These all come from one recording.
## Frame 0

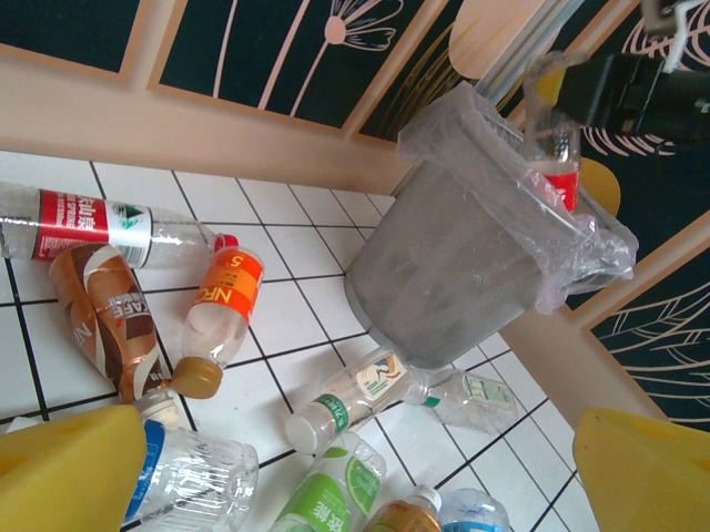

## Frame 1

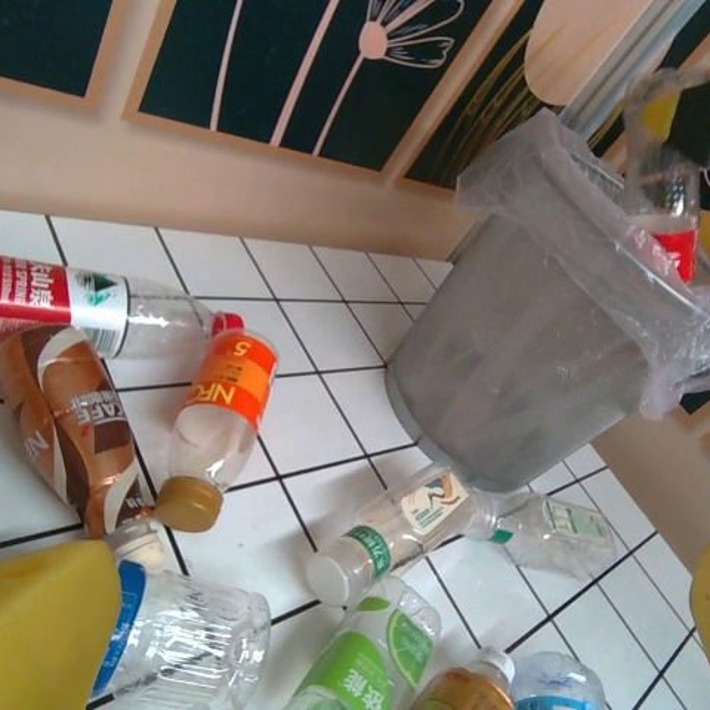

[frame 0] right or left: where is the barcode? left
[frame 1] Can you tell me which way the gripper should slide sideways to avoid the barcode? right
